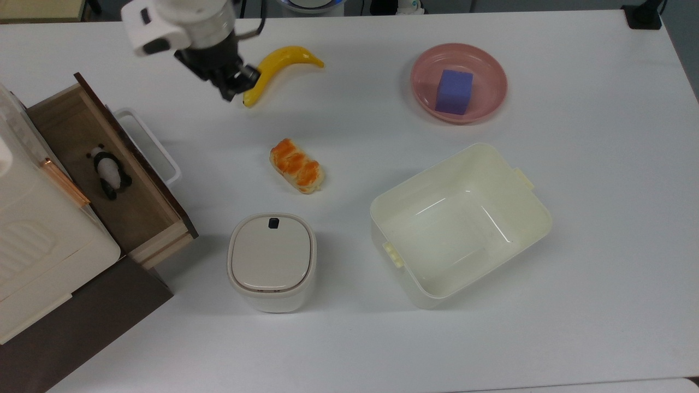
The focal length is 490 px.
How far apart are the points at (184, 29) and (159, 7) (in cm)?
3.3
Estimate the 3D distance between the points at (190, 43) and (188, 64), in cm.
13.7
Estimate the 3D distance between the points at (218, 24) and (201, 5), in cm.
3.7
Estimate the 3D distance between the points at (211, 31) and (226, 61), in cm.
7.5
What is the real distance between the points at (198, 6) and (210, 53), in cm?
8.7
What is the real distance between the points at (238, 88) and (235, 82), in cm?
1.6
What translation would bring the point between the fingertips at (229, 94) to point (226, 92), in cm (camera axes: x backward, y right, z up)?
2.7, 0.2, -0.3
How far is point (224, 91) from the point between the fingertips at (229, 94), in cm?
3.1
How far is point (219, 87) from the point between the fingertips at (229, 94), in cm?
3.5
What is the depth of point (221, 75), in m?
0.674
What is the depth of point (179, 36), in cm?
55.6
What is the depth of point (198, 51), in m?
0.601
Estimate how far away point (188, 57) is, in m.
0.624
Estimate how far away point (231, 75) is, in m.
0.681
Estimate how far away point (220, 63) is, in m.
0.632
